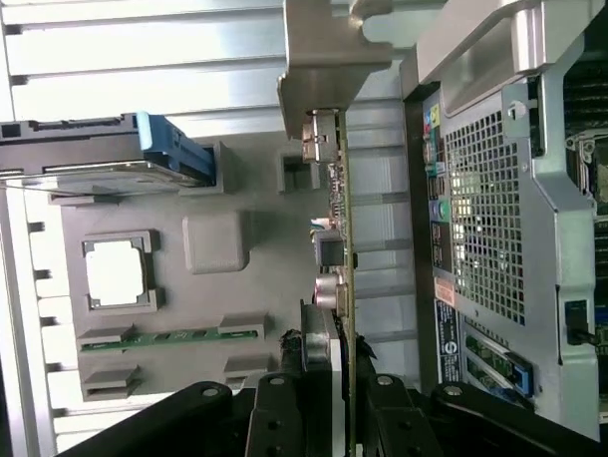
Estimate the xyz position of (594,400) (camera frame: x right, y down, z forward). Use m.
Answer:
(0.129, 0.076, 0.171)

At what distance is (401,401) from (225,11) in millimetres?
330

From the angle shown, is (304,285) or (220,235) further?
(304,285)

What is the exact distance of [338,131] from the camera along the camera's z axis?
0.120m

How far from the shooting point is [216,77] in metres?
0.326

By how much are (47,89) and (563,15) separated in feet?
1.187

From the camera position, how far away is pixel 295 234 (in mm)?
328

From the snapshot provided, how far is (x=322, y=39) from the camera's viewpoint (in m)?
0.096

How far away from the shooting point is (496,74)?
0.667ft

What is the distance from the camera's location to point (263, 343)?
331 mm

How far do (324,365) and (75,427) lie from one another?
1.076 ft

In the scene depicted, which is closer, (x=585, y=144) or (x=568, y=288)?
(x=568, y=288)

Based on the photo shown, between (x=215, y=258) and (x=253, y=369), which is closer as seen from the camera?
(x=215, y=258)

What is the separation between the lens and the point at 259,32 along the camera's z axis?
0.325 meters

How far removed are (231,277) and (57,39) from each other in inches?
9.60

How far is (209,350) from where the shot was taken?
1.074ft

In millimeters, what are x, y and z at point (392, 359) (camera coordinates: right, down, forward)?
(77, 115, 341)
